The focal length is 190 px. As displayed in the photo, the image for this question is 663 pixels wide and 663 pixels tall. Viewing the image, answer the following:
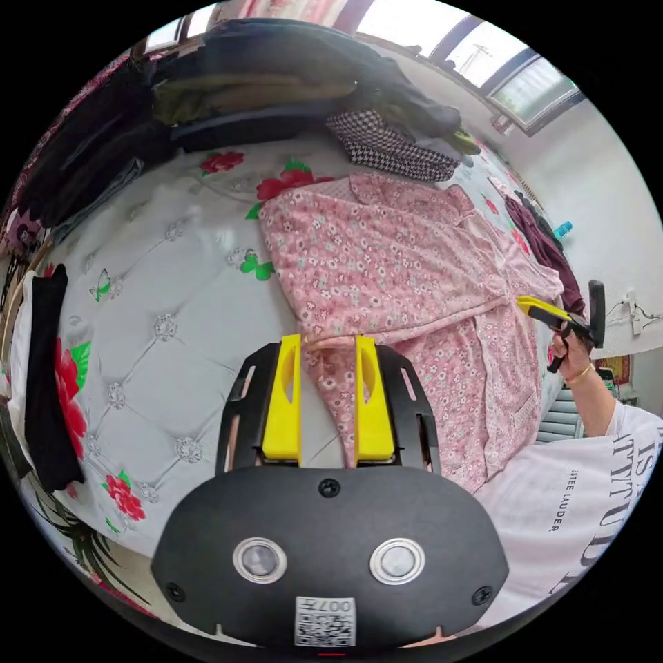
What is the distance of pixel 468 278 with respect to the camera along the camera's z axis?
0.837 feet

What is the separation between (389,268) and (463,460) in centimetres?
30.0

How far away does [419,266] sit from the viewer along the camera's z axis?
24.1 centimetres

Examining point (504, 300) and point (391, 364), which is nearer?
point (391, 364)

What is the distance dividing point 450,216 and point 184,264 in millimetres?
436

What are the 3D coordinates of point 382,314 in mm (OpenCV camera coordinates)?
(52, -26, 206)

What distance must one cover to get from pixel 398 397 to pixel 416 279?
0.663ft

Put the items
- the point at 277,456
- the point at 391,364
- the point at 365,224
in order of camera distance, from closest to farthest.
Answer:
the point at 277,456, the point at 391,364, the point at 365,224

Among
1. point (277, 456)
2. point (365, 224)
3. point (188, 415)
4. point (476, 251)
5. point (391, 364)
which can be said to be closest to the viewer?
point (277, 456)

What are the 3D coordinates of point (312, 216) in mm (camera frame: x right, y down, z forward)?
(-27, -147, 207)

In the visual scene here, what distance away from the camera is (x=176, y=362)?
163 millimetres

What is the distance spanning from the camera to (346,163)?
10.28 inches

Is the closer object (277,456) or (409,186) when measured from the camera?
(277,456)

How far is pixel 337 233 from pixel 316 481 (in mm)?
236

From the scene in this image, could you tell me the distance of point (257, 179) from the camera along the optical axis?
218 millimetres

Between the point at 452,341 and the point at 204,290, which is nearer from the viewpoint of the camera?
the point at 204,290

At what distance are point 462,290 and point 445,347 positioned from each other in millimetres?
93

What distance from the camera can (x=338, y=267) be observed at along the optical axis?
0.207 m

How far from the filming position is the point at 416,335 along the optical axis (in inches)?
8.28

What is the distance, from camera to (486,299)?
26.4 centimetres

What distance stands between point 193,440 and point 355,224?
0.312 m

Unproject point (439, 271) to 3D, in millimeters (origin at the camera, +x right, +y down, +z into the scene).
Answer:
(149, -95, 245)

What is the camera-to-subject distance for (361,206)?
0.226 meters
